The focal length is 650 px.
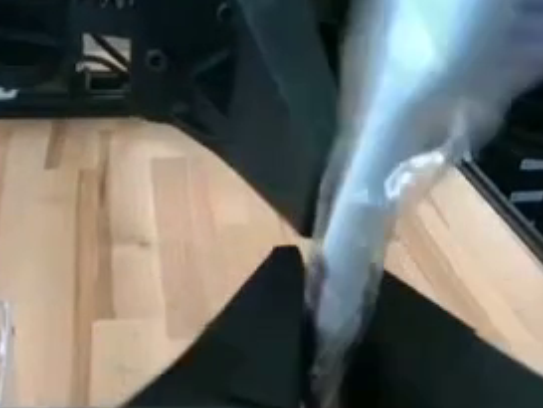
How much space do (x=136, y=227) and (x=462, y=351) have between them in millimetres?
465

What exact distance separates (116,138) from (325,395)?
0.585 m

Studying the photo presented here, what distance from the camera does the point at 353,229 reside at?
0.271 ft

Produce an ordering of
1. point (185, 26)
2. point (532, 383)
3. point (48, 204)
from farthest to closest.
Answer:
point (48, 204) > point (185, 26) > point (532, 383)

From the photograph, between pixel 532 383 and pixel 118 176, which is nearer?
pixel 532 383

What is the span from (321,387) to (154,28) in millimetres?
88

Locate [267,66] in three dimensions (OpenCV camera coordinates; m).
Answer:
(-0.001, -0.025, 0.118)

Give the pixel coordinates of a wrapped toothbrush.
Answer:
[496, 22]

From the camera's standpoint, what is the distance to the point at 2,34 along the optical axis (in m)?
0.159

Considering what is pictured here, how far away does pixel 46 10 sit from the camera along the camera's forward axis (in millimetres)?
156

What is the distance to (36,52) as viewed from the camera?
0.522ft

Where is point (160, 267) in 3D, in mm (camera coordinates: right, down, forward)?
(-82, 46, 477)

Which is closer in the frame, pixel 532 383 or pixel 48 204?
pixel 532 383

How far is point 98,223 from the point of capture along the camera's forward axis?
0.515 m

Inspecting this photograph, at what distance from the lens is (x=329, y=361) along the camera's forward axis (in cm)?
8.9

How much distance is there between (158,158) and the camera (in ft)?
2.040

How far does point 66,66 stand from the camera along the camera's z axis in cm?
16.3

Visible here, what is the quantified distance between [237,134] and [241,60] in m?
0.015
